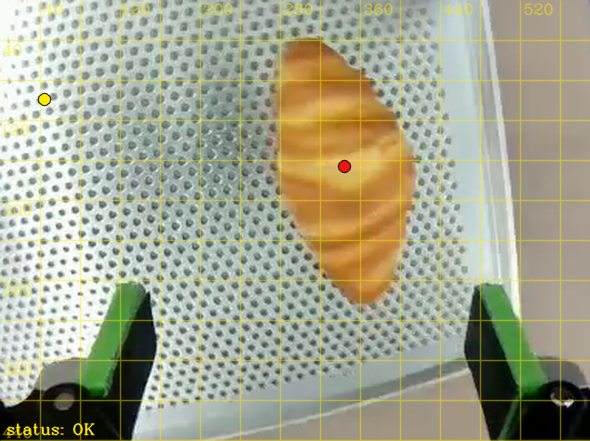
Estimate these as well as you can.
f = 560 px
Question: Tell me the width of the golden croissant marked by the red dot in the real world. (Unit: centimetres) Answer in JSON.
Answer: {"answer_cm": 6.8}

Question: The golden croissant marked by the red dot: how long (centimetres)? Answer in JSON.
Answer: {"answer_cm": 12.5}

